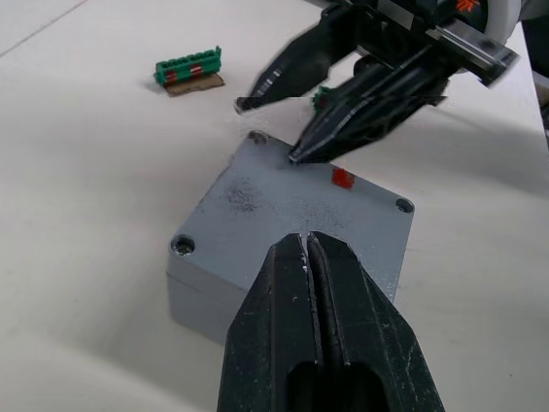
| the spot at (x=239, y=222) z-depth (centimetres) | 13.7 |
| depth to the spot at (x=438, y=331) (centimetres) | 17.6 |
| distance between the spot at (x=438, y=331) and the spot at (x=147, y=101) (centimetres) | 21.3 |
| distant one of the spot at (x=18, y=80), the spot at (x=304, y=299) | spot at (x=18, y=80) |
| the spot at (x=147, y=101) distance from viewpoint (centimetres) | 24.3 |
| depth to the spot at (x=171, y=366) (centimetres) | 14.3 |
